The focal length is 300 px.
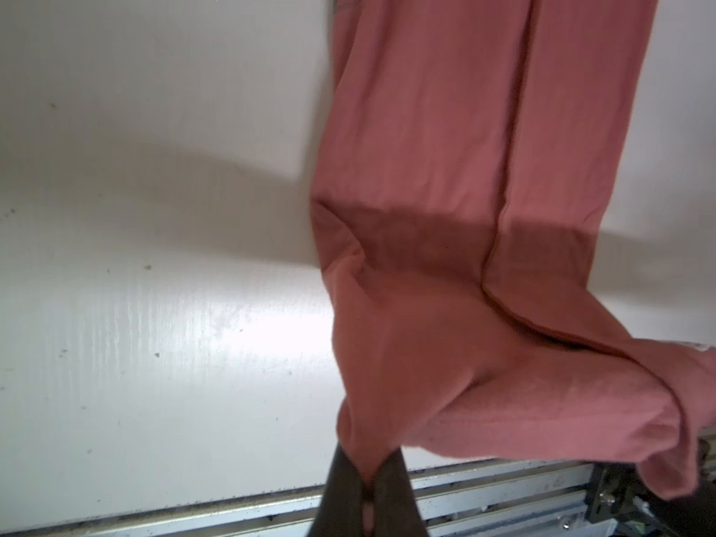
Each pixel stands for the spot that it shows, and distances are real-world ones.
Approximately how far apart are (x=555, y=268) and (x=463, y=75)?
0.482 ft

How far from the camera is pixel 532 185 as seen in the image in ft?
0.662

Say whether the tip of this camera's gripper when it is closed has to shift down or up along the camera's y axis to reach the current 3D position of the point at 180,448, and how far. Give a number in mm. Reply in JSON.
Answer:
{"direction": "down", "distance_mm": 46}

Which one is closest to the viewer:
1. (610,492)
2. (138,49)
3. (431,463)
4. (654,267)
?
(138,49)

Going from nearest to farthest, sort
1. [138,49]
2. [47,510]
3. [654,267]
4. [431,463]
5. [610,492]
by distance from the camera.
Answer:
[138,49] < [47,510] < [431,463] < [654,267] < [610,492]

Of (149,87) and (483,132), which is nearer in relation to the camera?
(149,87)

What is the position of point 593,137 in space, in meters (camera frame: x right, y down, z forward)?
(0.170, -0.088, 0.210)

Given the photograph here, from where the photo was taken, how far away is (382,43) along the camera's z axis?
0.513 feet

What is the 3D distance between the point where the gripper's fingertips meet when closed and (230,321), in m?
0.108

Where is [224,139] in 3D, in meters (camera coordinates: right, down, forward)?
(-0.066, -0.060, 0.152)

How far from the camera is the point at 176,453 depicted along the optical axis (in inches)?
6.93

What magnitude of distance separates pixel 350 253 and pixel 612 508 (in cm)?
39.0

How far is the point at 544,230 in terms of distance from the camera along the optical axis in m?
0.213

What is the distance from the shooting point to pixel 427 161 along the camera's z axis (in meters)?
0.175

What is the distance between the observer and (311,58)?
155mm

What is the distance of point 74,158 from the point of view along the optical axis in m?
0.137

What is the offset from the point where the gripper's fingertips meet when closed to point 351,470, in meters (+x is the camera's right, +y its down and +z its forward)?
(-0.004, -0.005, -0.022)

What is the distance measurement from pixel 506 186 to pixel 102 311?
23.9cm

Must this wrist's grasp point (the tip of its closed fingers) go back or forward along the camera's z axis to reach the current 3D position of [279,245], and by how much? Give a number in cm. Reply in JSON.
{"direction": "forward", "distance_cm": 7.5}

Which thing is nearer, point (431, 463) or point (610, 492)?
point (431, 463)

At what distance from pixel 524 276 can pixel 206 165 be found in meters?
0.211

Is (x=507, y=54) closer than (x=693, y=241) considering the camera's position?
Yes

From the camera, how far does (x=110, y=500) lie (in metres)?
0.171

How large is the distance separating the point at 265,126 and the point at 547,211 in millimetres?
194

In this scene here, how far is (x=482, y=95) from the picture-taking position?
6.95 inches

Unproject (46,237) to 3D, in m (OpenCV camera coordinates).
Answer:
(-0.140, -0.013, 0.140)

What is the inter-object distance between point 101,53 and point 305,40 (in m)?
0.089
